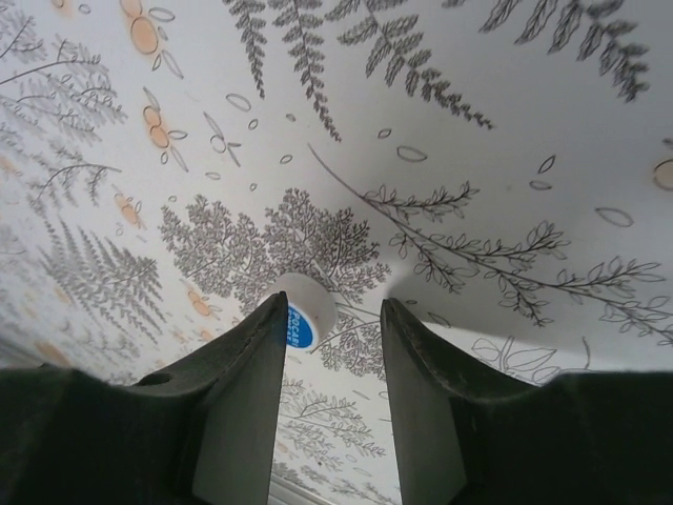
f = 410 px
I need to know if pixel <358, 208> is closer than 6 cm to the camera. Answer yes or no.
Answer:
no
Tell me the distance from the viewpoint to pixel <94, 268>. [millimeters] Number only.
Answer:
267
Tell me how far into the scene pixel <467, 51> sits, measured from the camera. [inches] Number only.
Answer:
3.7
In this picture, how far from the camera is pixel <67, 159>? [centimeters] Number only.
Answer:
20.8
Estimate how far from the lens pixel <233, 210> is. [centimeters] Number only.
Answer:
16.5
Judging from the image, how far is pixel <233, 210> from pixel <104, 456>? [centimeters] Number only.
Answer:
13.2
